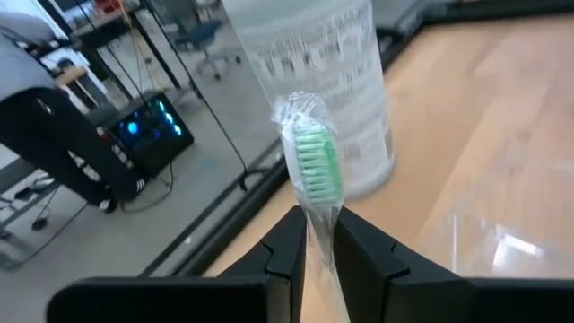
The gap between the jaw tips and the green-bristled toothbrush is about 32 mm.
